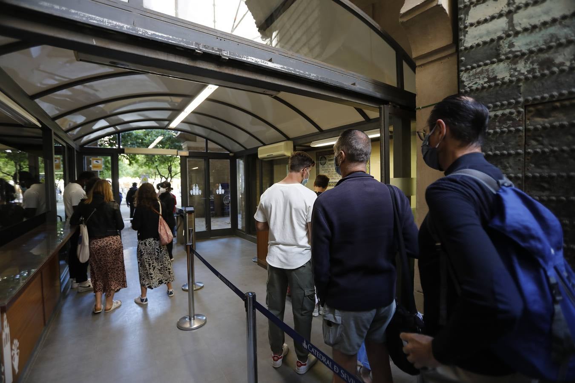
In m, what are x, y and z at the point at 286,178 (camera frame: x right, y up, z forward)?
(-0.01, 0.13, 2.73)

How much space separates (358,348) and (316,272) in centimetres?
54

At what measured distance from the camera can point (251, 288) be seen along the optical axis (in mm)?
4738

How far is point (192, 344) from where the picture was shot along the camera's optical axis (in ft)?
10.2

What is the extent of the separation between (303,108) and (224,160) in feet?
15.9

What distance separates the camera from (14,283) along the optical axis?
2174mm

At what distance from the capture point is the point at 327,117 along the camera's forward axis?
17.1 feet

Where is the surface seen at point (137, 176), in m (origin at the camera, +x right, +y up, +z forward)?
(-20.22, 2.04, 37.47)

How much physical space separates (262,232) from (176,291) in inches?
76.6

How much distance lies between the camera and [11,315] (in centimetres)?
234

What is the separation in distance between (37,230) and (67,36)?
3953mm

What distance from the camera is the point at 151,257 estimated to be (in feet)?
13.6

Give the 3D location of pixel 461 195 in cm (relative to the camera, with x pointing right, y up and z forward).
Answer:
(55, -1, 88)

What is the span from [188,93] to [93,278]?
344 centimetres

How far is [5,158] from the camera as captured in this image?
314 centimetres

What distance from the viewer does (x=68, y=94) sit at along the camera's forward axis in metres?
4.46

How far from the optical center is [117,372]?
8.70 ft

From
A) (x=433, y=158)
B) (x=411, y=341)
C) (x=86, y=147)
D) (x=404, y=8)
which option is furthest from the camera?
(x=86, y=147)

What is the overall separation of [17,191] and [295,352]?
383cm

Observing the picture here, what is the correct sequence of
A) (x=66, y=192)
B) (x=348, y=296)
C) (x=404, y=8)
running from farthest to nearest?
1. (x=66, y=192)
2. (x=404, y=8)
3. (x=348, y=296)

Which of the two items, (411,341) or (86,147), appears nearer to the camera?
(411,341)

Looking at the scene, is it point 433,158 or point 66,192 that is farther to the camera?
point 66,192
